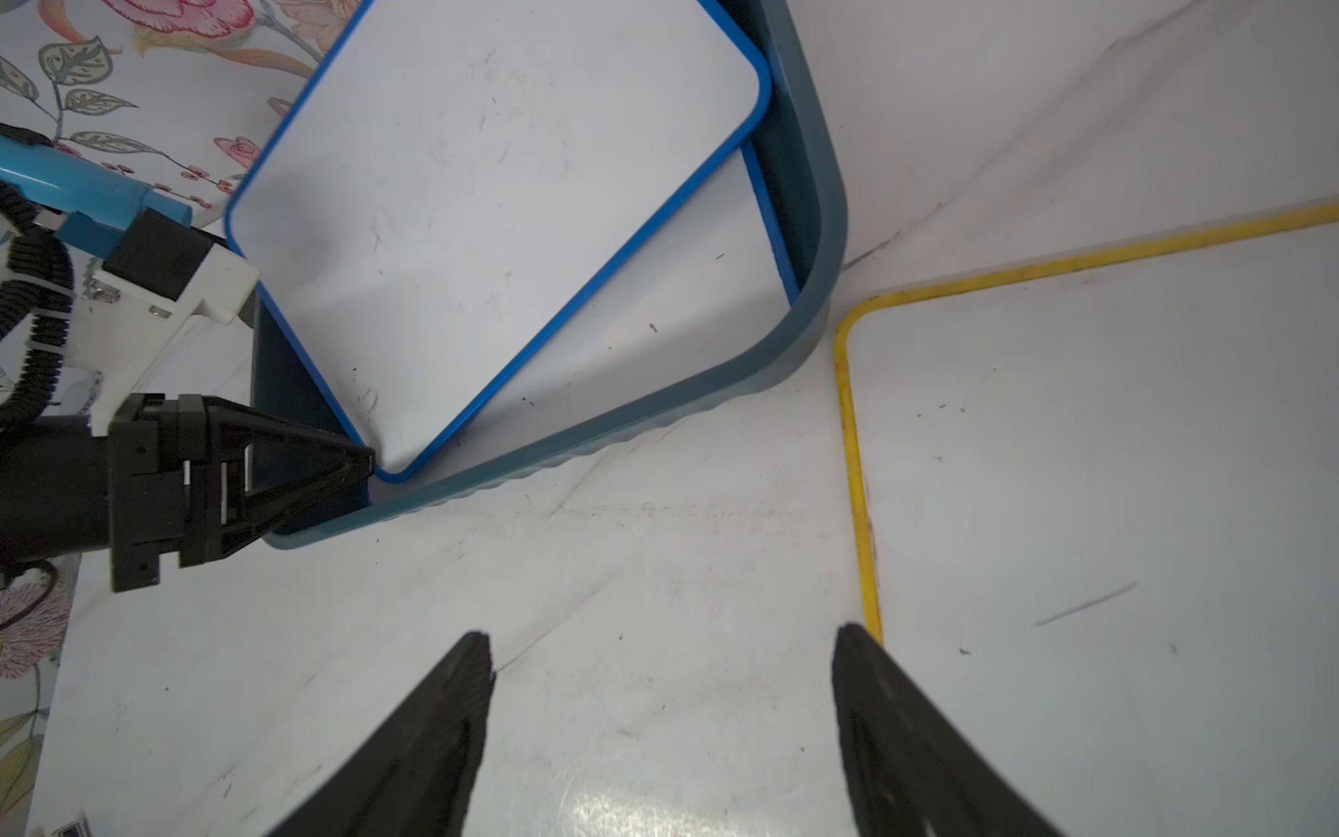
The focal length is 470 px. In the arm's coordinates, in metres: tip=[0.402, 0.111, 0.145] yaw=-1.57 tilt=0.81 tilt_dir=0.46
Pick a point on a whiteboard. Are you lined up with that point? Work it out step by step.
Whiteboard: pixel (495, 141)
Going straight down, the gripper lands at: (781, 594)
Offset right in the picture ≈ -0.118 m
Offset up in the picture ≈ 0.206 m
Picture right, in the arm's axes = (cos(yaw), sin(yaw)) = (cos(-1.57), sin(-1.57)) = (0.001, -1.000)
Picture up, in the arm's axes = (-sin(yaw), cos(yaw)) = (1.000, 0.001)
Move = offset right × picture right + offset up × picture up = -0.118 × (0.001, -1.000) + 0.206 × (1.000, 0.001) = (0.206, 0.118) m
Goal = tip + move = (0.402, 0.111) + (0.206, 0.118) = (0.608, 0.229) m
Distance to move = √(0.206² + 0.118²) = 0.237 m
Lined up (within 0.02 m)? 0.237 ≥ 0.02, so no
